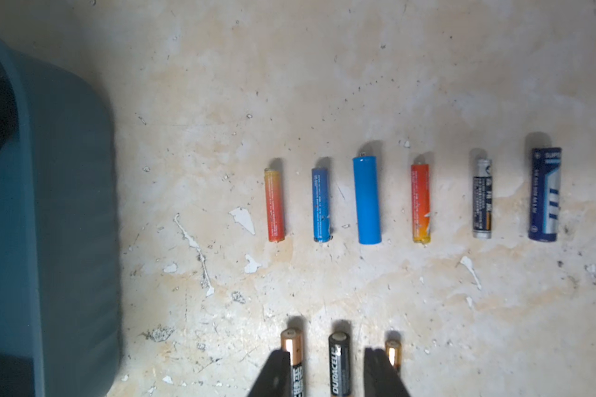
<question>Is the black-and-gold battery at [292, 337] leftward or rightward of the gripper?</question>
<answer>Left, no doubt.</answer>
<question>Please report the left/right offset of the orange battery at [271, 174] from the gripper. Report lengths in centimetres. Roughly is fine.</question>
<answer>3 cm left.</answer>
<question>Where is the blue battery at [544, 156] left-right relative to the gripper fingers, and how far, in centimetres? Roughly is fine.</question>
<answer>That's 12 cm right.</answer>
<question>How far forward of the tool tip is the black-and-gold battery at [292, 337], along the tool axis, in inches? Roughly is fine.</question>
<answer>That'd be 3 in.</answer>
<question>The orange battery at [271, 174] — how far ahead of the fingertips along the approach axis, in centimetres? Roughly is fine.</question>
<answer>The orange battery at [271, 174]: 11 cm.</answer>
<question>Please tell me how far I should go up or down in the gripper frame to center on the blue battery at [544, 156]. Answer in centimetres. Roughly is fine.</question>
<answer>The gripper's vertical error to the blue battery at [544, 156], expressed in its own frame, is 3 cm up.</answer>
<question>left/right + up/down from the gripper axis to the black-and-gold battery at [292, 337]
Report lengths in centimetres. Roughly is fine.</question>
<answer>Move the gripper 1 cm left and 8 cm down.</answer>
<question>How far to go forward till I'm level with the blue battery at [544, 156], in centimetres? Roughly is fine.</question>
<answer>Something like 10 cm.</answer>
